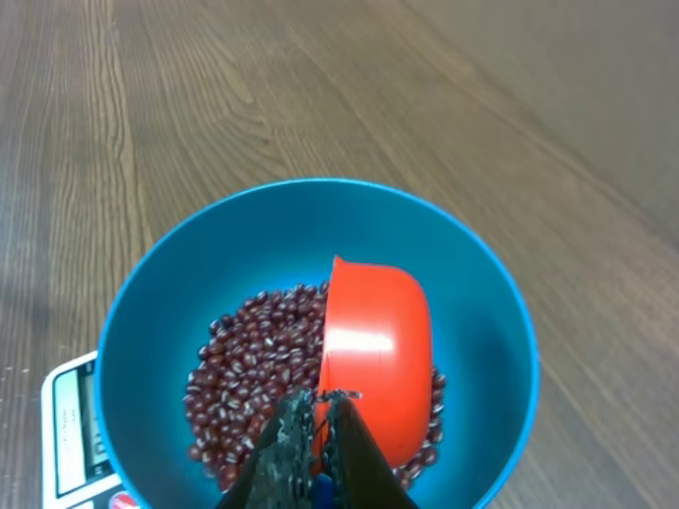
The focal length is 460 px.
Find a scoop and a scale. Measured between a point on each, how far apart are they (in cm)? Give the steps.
Scoop: pixel (378, 348), depth ≈ 12.5 cm
Scale: pixel (82, 485), depth ≈ 21.9 cm
Offset in the image plane ≈ 15.8 cm
Depth offset = 21.9 - 12.5 = 9.4 cm
Distance = sqrt(offset in the image plane^2 + depth offset^2) = sqrt(15.8^2 + 9.4^2) = 18.4 cm
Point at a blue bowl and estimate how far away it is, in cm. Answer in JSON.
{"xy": [258, 242], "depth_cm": 24.4}
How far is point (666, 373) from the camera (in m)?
0.27
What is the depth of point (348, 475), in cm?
6.2
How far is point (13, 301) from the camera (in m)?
0.31
